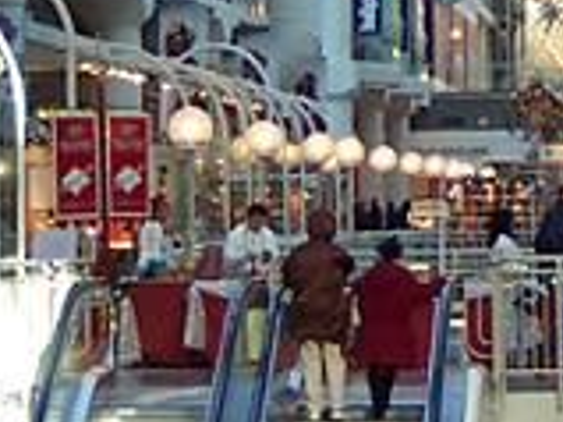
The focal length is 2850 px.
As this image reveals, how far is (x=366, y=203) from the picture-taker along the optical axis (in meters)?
56.1

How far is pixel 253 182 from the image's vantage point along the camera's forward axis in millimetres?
37306

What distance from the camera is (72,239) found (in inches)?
1021

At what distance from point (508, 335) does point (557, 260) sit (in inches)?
26.5

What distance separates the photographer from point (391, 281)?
1809 centimetres

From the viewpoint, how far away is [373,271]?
59.7 feet

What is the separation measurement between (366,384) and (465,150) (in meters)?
60.7

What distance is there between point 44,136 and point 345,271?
20311mm

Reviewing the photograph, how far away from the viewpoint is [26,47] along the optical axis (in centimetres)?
3625

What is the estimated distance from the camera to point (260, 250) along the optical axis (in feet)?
83.3

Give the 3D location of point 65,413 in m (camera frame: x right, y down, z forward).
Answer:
(-1.30, 1.22, 17.47)

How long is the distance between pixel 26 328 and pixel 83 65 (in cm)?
1073

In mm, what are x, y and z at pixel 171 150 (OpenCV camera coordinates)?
(-1345, -742, 35418)

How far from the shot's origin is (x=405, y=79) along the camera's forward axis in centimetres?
7421

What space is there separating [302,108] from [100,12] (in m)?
5.12

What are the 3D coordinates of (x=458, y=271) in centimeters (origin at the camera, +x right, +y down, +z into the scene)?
(147, 50, 2373)

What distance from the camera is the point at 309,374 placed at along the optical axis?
17.2 m
